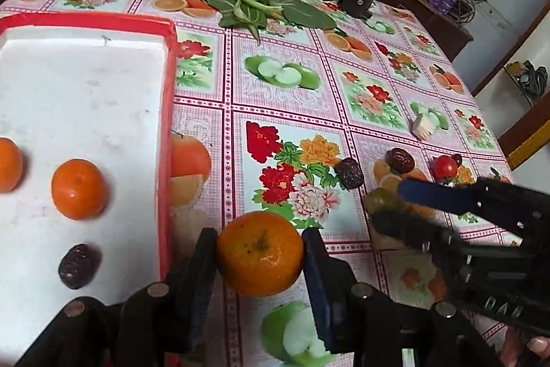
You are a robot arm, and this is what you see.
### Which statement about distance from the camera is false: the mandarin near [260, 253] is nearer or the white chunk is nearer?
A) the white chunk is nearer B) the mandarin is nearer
A)

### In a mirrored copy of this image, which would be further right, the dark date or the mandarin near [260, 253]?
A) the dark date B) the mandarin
A)

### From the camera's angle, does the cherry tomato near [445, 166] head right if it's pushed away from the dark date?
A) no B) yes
B)

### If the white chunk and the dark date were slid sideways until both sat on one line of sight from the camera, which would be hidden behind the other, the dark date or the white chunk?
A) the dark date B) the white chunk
B)

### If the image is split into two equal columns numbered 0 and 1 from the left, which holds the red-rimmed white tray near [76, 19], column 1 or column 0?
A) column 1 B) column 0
B)

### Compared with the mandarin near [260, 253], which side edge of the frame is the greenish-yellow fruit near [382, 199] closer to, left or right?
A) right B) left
A)

